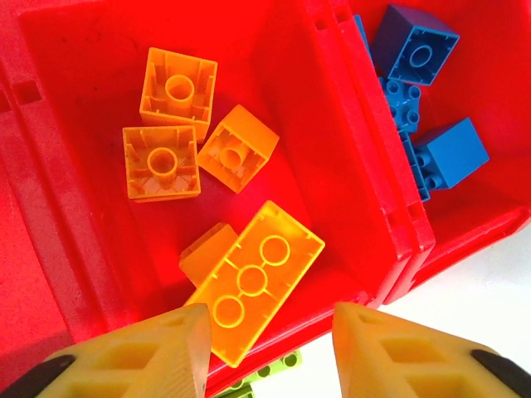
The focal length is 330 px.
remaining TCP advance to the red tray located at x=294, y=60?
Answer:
9.9 centimetres
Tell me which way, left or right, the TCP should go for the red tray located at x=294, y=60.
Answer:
right
